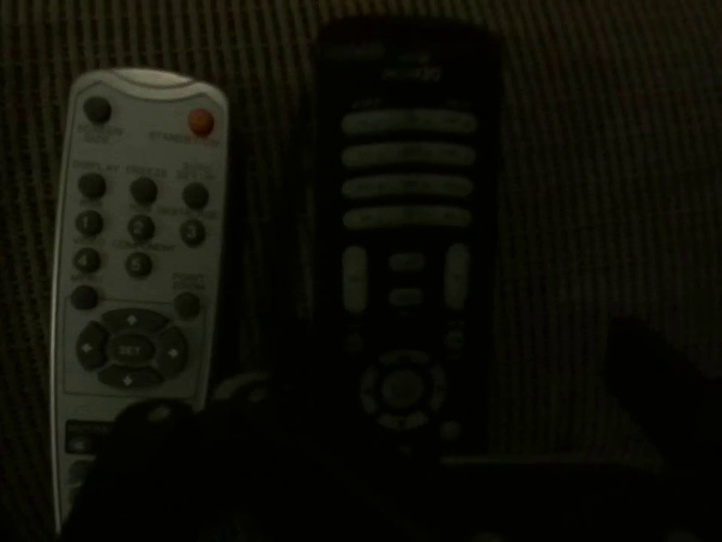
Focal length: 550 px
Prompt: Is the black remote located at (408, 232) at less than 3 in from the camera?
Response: No.

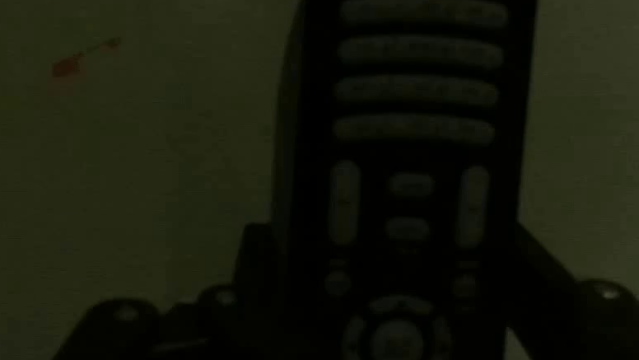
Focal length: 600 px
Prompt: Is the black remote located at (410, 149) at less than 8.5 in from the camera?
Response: Yes.

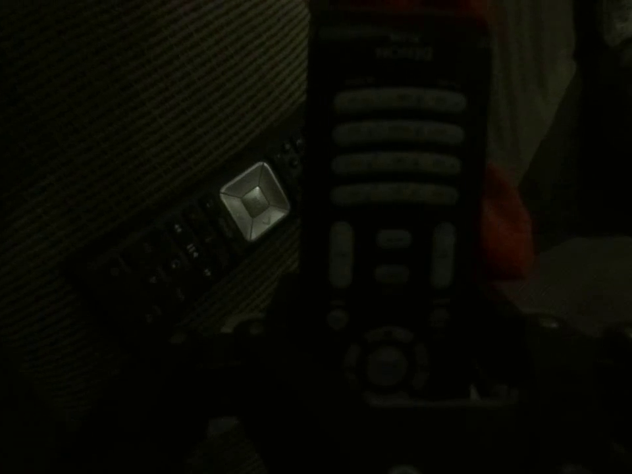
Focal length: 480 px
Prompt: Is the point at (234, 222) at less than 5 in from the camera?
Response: No.

